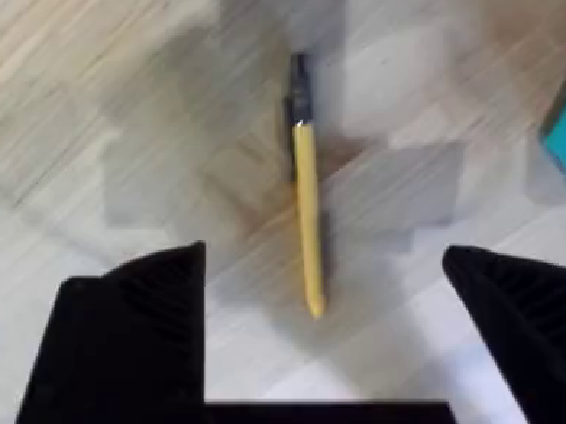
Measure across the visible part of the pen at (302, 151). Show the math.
True size ≈ 14.5 cm
Edge pixels: (293, 54), (319, 318)
Size in pixels = √((319 − 293)² + (318 − 54)²) = 265 px
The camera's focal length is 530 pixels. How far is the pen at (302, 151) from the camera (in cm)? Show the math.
Distance from the camera = focal length × true size ÷ size in pixels = 530 × 14.5 ÷ 265 = 29.0 cm
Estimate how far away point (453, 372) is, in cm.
32.5
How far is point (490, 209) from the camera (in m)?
0.286
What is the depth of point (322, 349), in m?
0.316
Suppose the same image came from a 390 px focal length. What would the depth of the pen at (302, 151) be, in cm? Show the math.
Distance from the camera = focal length × true size ÷ size in pixels = 390 × 14.5 ÷ 265 = 21.3 cm
